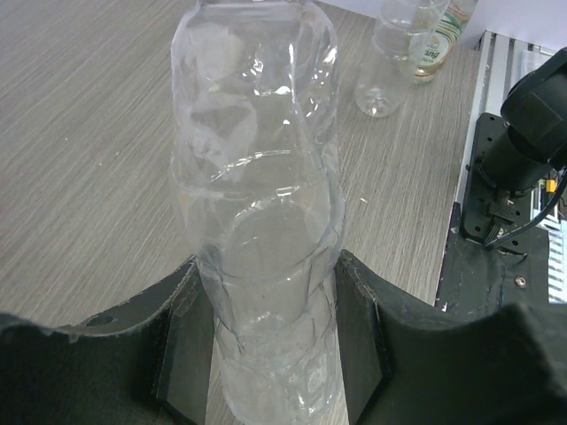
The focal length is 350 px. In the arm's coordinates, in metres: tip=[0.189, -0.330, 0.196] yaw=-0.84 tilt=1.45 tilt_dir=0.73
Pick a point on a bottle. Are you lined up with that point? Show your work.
Bottle: pixel (457, 15)
Spot straight below the gripper: (266, 346)
Offset right in the picture ≈ 0.215 m
Offset up in the picture ≈ 0.350 m
Picture right, in the arm's axes = (cos(yaw), sin(yaw)) = (cos(-0.84), sin(-0.84)) = (0.667, -0.745)
Picture up, in the arm's axes = (-sin(yaw), cos(yaw)) = (0.745, 0.667)
Move = offset right × picture right + offset up × picture up = 0.215 × (0.667, -0.745) + 0.350 × (0.745, 0.667) = (0.404, 0.073) m
Target = tip + move = (0.189, -0.330) + (0.404, 0.073) = (0.593, -0.257) m
Length of the move = √(0.404² + 0.073²) = 0.411 m
Lined up (within 0.02 m)? 0.411 ≥ 0.02, so no
